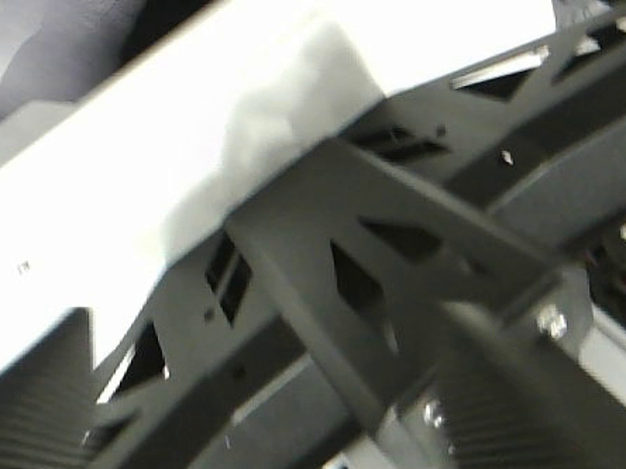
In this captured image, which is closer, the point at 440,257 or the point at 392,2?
the point at 440,257

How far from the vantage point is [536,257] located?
0.25 metres

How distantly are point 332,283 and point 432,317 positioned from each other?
0.06 metres

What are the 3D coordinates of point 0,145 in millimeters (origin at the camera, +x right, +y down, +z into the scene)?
(-153, -43, 331)

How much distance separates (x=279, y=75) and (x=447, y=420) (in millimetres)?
209

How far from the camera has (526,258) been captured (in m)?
0.25

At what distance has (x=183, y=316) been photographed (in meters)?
0.38

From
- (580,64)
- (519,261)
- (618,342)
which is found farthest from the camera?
(618,342)

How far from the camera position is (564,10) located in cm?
121.0

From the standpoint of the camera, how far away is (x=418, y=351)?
24.7 cm

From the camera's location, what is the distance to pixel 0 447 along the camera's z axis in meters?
0.09

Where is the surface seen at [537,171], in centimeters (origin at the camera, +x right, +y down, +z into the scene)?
(9.7, -2.8, 30.9)

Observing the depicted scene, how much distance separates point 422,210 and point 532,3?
0.22 m

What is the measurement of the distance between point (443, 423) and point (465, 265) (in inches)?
2.22

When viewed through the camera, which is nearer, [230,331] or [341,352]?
[341,352]

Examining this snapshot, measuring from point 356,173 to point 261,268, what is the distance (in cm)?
6.9

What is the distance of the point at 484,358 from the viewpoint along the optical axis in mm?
116

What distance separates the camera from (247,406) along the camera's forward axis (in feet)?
1.03

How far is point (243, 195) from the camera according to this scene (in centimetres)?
41.8

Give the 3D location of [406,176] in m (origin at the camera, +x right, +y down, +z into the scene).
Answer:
(0.045, -0.028, 0.338)

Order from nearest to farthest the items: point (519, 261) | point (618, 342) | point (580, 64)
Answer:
point (519, 261), point (580, 64), point (618, 342)

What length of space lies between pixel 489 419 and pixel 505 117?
0.787 feet

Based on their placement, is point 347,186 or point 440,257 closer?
point 440,257
